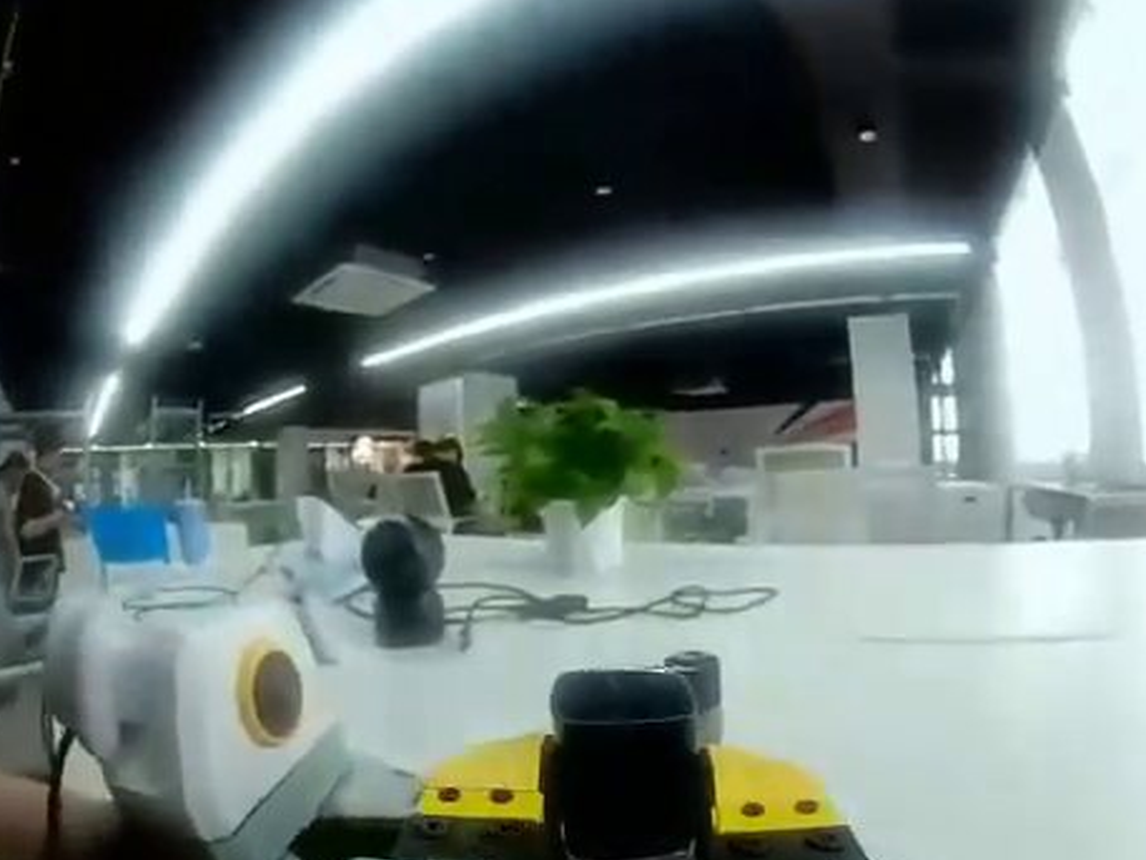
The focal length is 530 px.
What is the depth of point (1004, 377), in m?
3.317
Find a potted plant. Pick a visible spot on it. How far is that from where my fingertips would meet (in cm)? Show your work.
Where the fingertips would meet: at (693, 705), depth ≈ 12.8 cm
Potted plant: at (578, 455), depth ≈ 84.1 cm
Ahead = object depth - fingertip depth = 84.1 - 12.8 = 71.3 cm
Right of the fingertips ≈ -12.5 cm
Down from the fingertips ≈ -11.0 cm
Straight-line distance = sqrt(ahead^2 + right^2 + down^2) = sqrt(71.3^2 + (-12.5)^2 + (-11.0)^2) = 73.2 cm
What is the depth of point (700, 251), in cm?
360.8
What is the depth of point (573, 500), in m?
0.865
